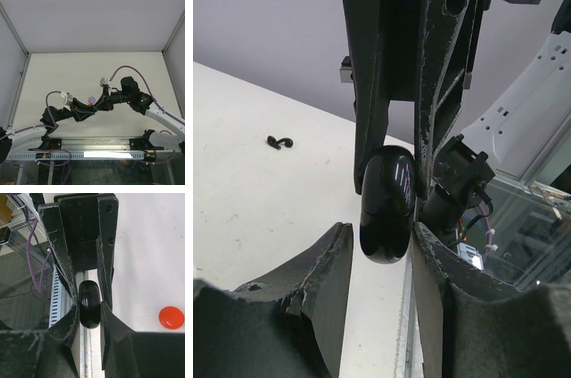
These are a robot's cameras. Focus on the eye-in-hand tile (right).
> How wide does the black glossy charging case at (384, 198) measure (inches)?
0.8 inches.
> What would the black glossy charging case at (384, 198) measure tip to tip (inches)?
1.9 inches.
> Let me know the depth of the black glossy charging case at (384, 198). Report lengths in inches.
4.6 inches.
